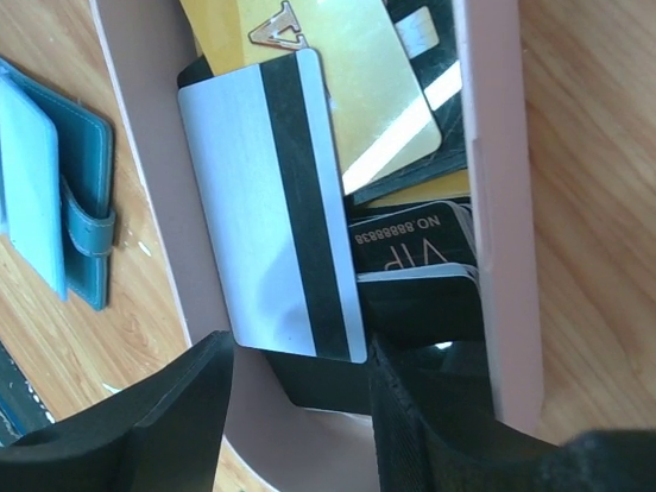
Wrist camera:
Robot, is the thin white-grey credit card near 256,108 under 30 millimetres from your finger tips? No
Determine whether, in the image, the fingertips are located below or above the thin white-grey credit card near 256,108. The fingertips appear below the thin white-grey credit card near 256,108 in the image.
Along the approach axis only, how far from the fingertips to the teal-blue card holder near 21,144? Around 117 millimetres forward.
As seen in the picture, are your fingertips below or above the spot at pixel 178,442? The fingertips appear above the spot at pixel 178,442 in the picture.
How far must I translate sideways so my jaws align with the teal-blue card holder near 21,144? 132 millimetres left or so.
